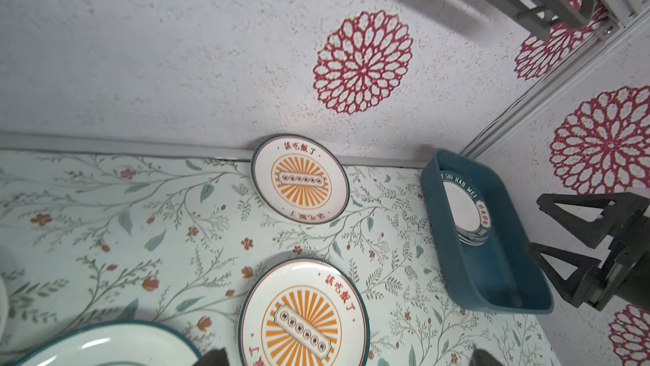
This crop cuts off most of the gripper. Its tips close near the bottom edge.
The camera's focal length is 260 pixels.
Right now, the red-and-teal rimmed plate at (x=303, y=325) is 0.277 metres from the gripper tips.
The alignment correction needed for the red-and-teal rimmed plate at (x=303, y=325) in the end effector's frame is 0.056 metres left and 0.192 metres down.
